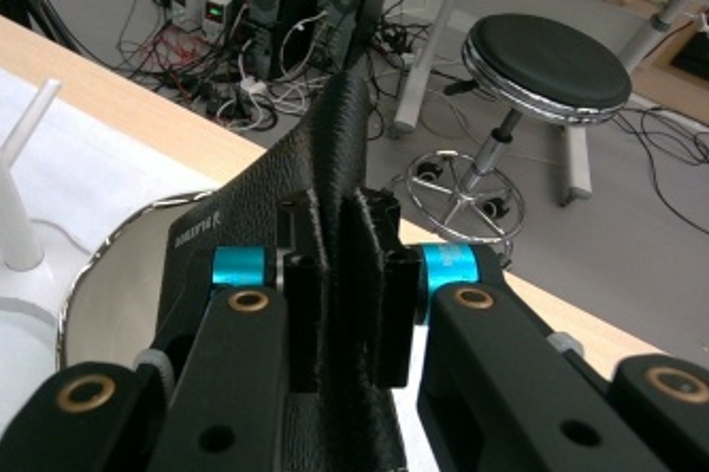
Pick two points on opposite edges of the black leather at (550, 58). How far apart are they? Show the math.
True size ≈ 28.9 cm
Opposite edges: (478, 23), (627, 97)
Size in the image = √((627 − 478)² + (97 − 23)²) = 166 px
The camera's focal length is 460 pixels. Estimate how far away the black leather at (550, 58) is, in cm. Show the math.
Depth = focal length × true size / size in the image = 460 × 28.9 / 166 = 80.1 cm
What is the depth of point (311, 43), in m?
1.504
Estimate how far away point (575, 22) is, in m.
1.365
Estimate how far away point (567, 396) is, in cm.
5.5
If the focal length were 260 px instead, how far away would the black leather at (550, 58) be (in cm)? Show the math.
Depth = focal length × true size / size in the image = 260 × 28.9 / 166 = 45.3 cm
